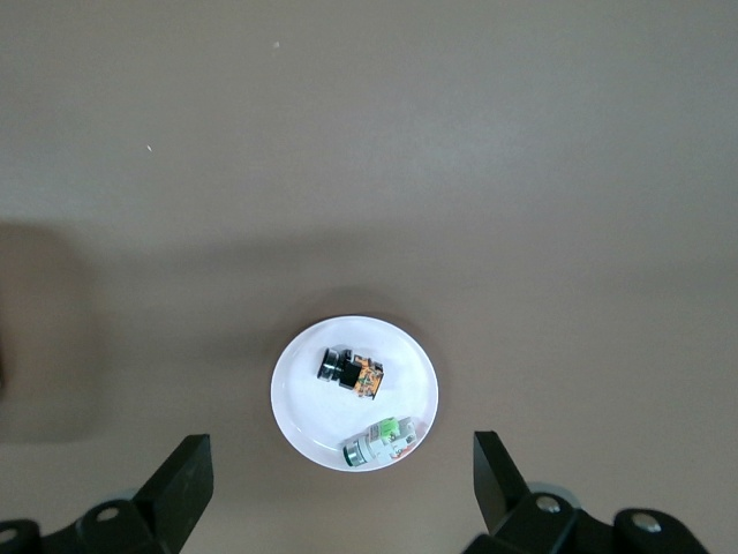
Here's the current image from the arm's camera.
(1) By what amount is pixel [322, 32] deeper than pixel [147, 496] (centimeters)? Leave out the unit.
Solution: 32.1
(2) Can you measure pixel [103, 487] to pixel [705, 433] (centimeters)? Leave out the unit.
Solution: 71.7
(3) Could you estimate how far pixel [451, 436] is from the camera (centimeters)? Leave out the unit.
Solution: 51.8
(4) Please compute the straight-line distance between pixel [127, 278] and pixel [225, 468]. Report lengths in centimeters. Leave out the unit.
Solution: 24.7
